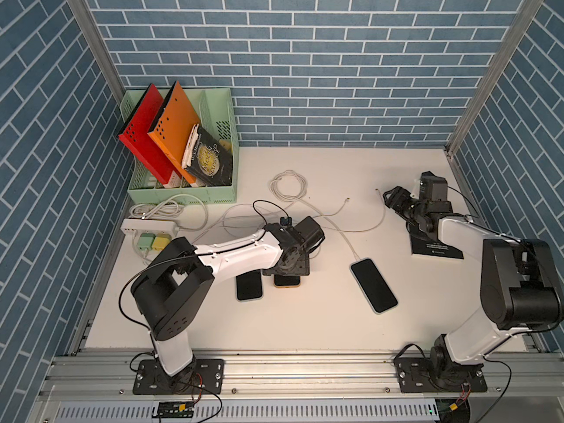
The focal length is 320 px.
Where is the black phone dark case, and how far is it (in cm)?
(367, 276), 90.7 cm
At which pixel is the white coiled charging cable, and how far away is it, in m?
(287, 185), 1.118 m
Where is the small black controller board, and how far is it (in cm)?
(166, 409), 73.8 cm
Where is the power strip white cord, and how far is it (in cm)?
(166, 207), 100.4 cm
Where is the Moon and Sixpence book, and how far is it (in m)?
(208, 162), 0.996 m
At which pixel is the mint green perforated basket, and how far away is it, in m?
(213, 109), 1.074 m
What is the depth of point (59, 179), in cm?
79.0
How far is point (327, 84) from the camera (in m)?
1.06
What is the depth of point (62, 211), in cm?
80.2
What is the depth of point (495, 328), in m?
0.51
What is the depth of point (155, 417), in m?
0.71
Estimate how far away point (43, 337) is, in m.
0.74
